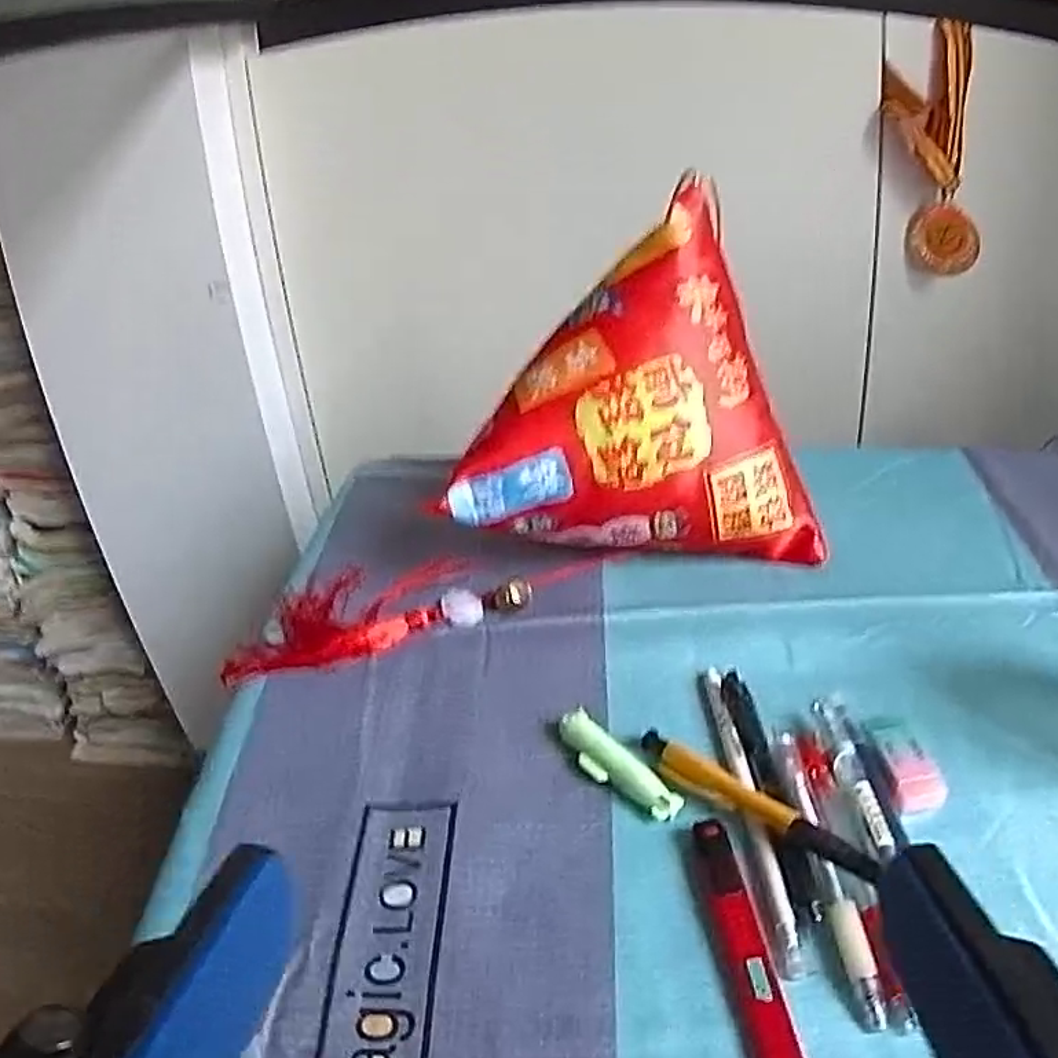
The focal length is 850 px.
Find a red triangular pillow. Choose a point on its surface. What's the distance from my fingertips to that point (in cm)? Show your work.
Where the fingertips would meet: pixel (596, 848), depth ≈ 13.1 cm
Red triangular pillow: pixel (634, 435), depth ≈ 39.0 cm
Forward = object depth − fingertip depth = 39.0 − 13.1 = 25.9 cm
Right of the fingertips ≈ 1.8 cm
Down from the fingertips ≈ -12.6 cm
Distance = √(forward² + right² + down²) = √(25.9² + 1.8² + (-12.6)²) = 28.9 cm
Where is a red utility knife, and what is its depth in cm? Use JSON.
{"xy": [772, 1043], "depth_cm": 24.5}
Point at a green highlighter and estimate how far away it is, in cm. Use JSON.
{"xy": [604, 758], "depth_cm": 34.1}
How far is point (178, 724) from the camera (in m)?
1.033
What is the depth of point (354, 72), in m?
0.555
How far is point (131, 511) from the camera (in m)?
0.744
